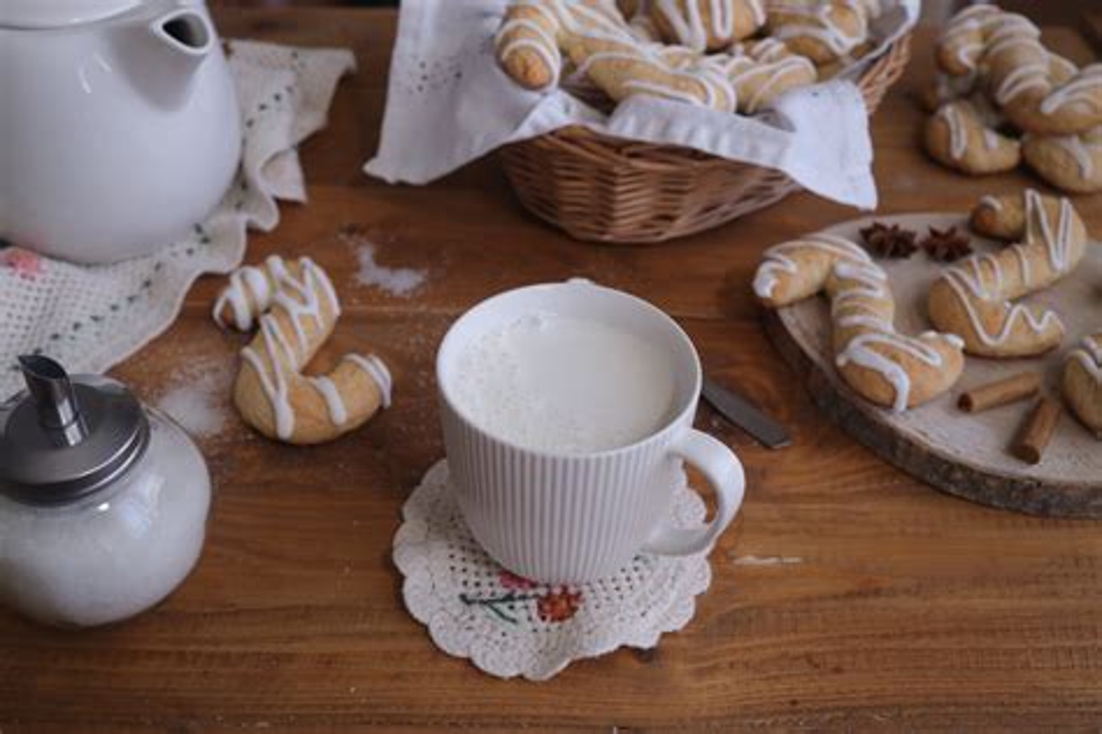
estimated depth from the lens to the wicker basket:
70.8 cm
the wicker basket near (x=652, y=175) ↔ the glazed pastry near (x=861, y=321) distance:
11.6 cm
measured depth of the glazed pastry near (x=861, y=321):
67.1 cm
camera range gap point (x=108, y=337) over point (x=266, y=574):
9.3 cm
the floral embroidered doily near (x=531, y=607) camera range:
58.7 cm
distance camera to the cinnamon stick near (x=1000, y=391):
66.1 cm
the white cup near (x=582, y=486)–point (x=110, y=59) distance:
27.7 cm
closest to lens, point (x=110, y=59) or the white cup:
the white cup
